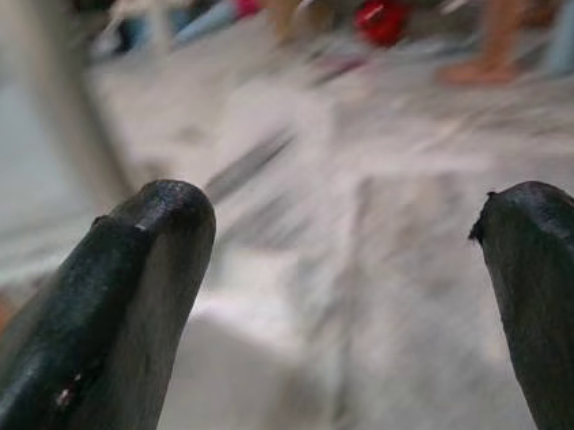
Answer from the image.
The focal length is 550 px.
- deeper of pixel (x=416, y=404) and pixel (x=259, y=240): Pixel (x=259, y=240)
- estimated depth of pixel (x=456, y=372): 93.3 cm
- camera range to pixel (x=422, y=404): 90.8 cm
- pixel (x=569, y=293) depth from viewpoint: 7.3 cm
- pixel (x=474, y=406) depth from viewpoint: 89.4 cm
